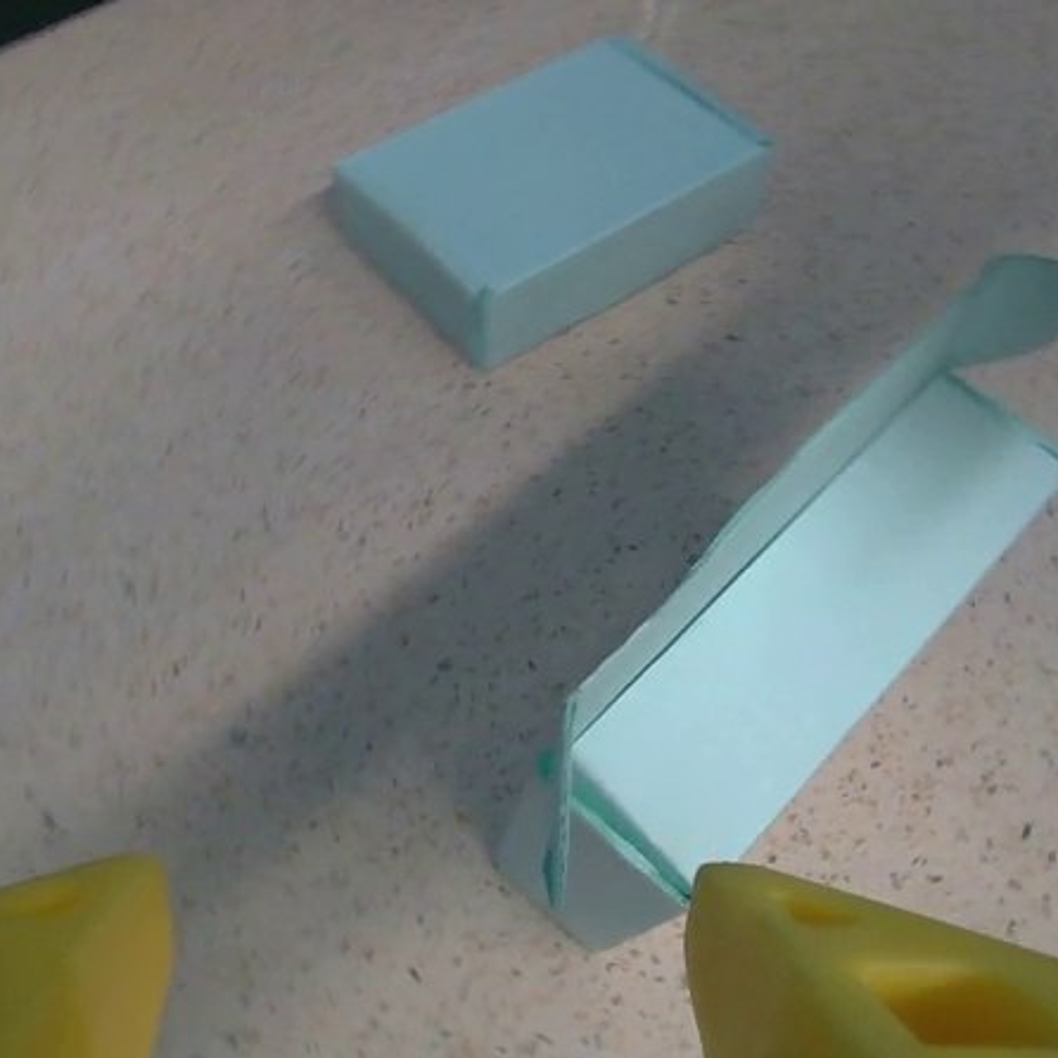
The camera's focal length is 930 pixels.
- How long does the closed box measure from end to end? Round it.
- Maybe 6 inches.
